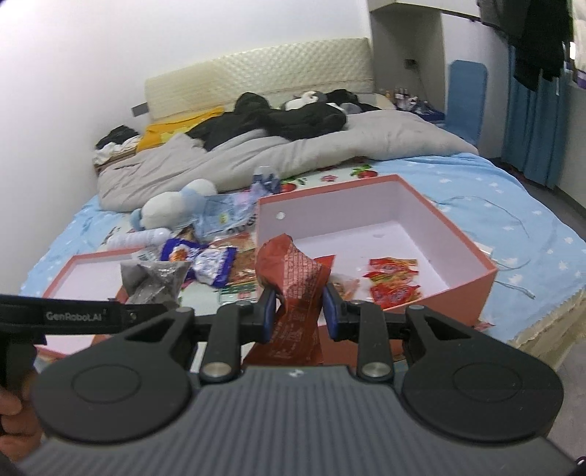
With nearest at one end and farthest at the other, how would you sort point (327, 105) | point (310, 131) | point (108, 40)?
point (310, 131)
point (327, 105)
point (108, 40)

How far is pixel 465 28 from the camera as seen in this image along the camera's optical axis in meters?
1.287

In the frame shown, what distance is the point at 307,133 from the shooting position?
978 mm

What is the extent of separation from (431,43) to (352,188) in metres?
1.825

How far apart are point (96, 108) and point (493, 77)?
10.810ft

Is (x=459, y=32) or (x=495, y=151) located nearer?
(x=459, y=32)

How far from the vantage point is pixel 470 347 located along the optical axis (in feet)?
0.188

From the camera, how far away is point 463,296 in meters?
0.283

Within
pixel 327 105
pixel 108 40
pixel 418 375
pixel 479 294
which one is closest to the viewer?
pixel 418 375

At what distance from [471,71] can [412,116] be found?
73.4cm

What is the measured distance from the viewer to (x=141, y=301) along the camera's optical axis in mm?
191

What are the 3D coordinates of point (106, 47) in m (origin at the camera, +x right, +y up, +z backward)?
(-1.672, 1.561, -1.522)

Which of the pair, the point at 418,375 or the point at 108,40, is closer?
the point at 418,375

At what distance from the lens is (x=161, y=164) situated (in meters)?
1.083

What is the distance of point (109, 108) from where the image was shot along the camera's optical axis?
6.018 ft

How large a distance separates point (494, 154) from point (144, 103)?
3114mm

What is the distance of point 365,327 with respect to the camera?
0.260ft

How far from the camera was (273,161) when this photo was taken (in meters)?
0.867

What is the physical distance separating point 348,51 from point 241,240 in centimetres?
187.5

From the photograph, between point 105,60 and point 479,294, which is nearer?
point 479,294

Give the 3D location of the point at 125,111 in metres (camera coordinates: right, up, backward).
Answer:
(-1.524, 1.020, -1.885)

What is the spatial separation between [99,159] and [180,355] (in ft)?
7.388

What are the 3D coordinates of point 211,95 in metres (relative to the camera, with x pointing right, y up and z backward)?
(-0.674, 1.015, -1.857)
